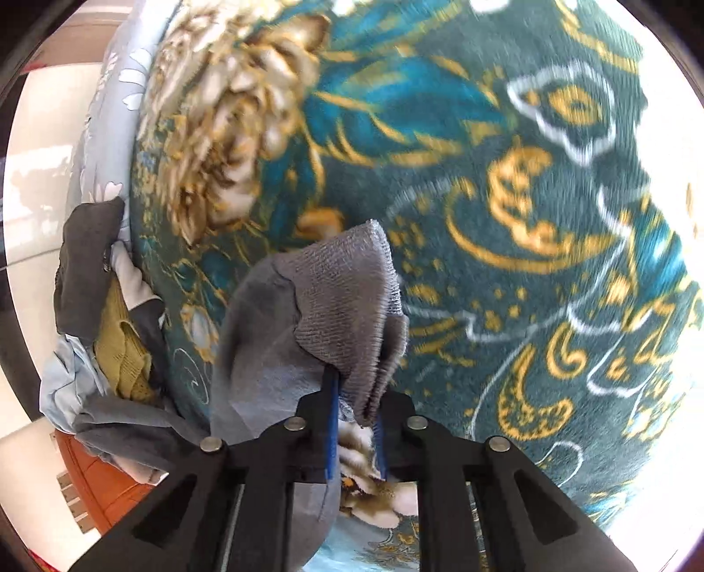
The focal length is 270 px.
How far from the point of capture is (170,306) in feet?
0.90

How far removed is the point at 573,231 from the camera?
0.09 meters

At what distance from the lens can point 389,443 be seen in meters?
0.07

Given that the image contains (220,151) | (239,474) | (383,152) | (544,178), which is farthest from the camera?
(220,151)

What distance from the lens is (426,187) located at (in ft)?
0.37

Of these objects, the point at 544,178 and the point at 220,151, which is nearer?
the point at 544,178

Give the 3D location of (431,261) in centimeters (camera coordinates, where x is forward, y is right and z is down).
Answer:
(12.2, 3.7, -1.6)

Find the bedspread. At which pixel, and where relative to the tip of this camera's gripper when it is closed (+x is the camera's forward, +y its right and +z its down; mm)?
(506, 220), offset (-28, 66, -69)

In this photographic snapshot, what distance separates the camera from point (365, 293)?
10.7cm

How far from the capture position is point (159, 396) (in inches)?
13.76

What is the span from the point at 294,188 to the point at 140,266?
313 mm

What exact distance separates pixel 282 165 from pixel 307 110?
38 millimetres

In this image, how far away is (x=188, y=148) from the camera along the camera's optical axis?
199 mm

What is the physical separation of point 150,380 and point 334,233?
389mm

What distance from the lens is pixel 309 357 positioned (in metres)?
0.12

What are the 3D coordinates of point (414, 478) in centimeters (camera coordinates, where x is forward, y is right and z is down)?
(6.4, 1.8, 5.3)

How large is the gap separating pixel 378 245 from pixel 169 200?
25.5 centimetres

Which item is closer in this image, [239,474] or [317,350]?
[239,474]
